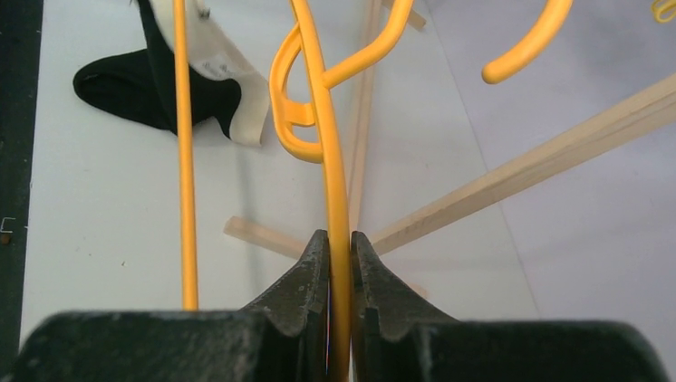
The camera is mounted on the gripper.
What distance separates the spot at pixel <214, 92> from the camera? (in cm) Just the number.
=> 41.1
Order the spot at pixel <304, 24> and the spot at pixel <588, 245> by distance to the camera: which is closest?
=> spot at pixel <304, 24>
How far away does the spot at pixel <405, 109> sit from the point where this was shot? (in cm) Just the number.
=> 69.5
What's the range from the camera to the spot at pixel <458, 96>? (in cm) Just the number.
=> 82.2
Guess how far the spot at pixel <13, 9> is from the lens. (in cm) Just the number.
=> 39.8
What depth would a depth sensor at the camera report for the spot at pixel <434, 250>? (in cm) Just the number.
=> 58.6
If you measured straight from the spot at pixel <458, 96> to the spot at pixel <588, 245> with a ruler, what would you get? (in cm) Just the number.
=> 38.5
